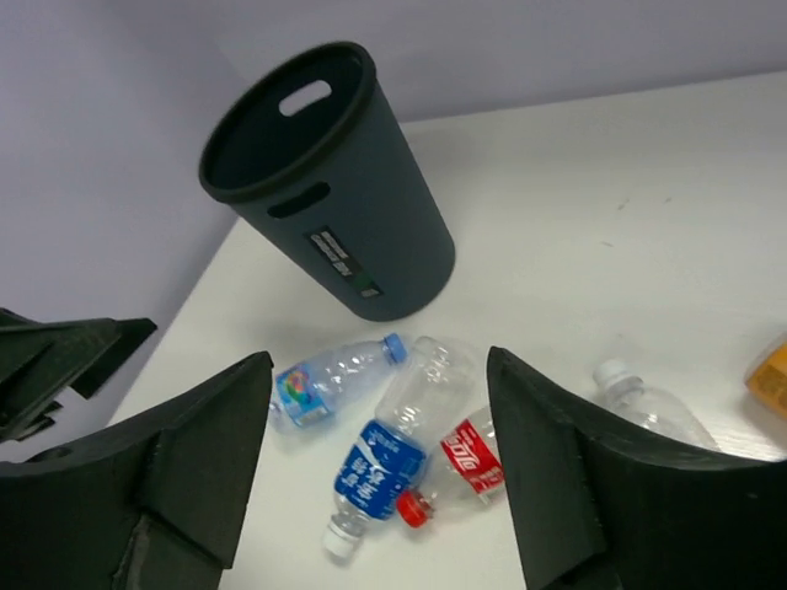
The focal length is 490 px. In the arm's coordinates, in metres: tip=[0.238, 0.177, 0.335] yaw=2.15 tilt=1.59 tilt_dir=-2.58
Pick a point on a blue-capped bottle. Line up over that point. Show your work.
Blue-capped bottle: at (333, 380)
Spot straight below the gripper: (582, 571)
Offset right in the picture ≈ -0.198 m
Offset up in the picture ≈ 0.192 m
Picture right, in the arm's axes = (cos(yaw), sin(yaw)) = (cos(2.15), sin(2.15)) = (-0.547, 0.837)
Picture up, in the arm's axes = (-sin(yaw), cos(yaw)) = (-0.837, -0.547)
Move = offset right × picture right + offset up × picture up = -0.198 × (-0.547, 0.837) + 0.192 × (-0.837, -0.547) = (-0.052, -0.271) m
New position = tip + move = (0.238, 0.177) + (-0.052, -0.271) = (0.186, -0.094) m
Length of the move = √((-0.052)² + (-0.271)²) = 0.276 m
Lined up already (within 0.02 m)? 0.276 ≥ 0.02, so no
